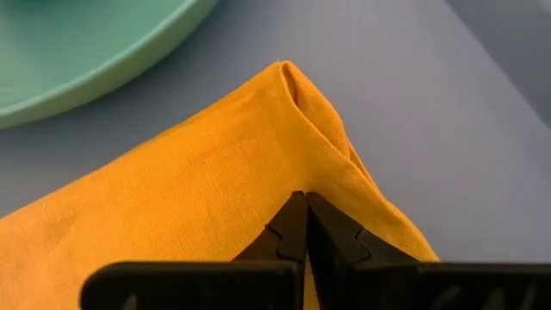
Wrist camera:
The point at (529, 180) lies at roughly 4.1 in from the camera.
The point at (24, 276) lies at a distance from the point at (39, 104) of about 2.8 in.
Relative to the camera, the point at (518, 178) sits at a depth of 4.1 in.
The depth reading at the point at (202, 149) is 4.7 in.
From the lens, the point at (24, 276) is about 4.4 in away.
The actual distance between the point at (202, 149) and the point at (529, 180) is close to 5.0 in.
